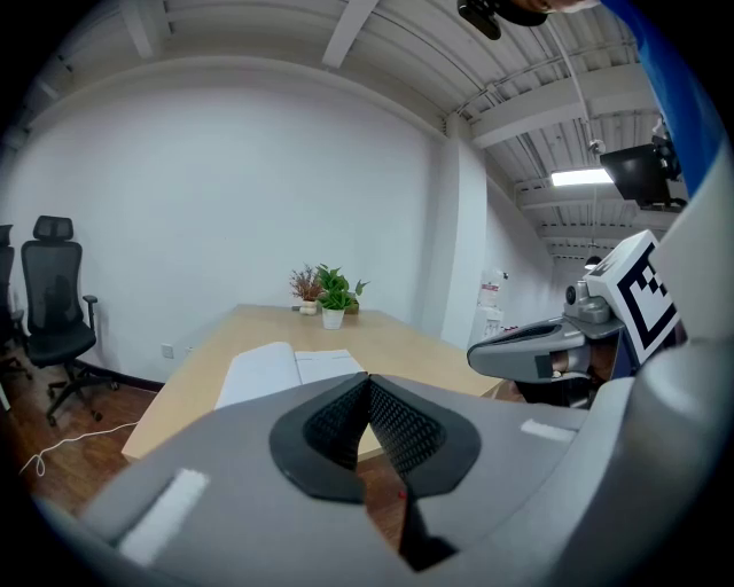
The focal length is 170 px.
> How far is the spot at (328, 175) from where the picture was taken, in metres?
~1.085 m.
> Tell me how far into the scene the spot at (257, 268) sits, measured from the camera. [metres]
~0.982 m.
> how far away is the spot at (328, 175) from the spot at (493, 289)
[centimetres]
~206.9 cm.
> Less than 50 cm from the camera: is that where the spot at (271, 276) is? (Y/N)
N.
